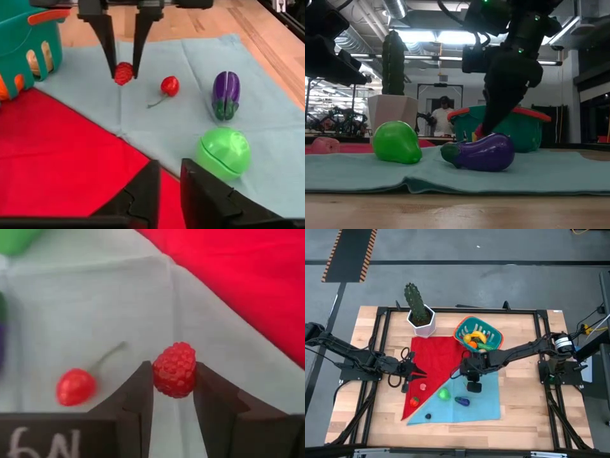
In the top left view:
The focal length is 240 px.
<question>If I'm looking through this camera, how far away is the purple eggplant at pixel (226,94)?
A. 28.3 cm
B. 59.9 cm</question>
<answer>A</answer>
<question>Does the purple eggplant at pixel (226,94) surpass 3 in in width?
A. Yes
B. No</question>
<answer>B</answer>
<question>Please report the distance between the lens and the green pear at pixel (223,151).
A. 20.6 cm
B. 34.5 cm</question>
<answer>A</answer>
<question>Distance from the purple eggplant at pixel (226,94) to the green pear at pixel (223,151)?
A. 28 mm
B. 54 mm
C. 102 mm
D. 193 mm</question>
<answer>C</answer>
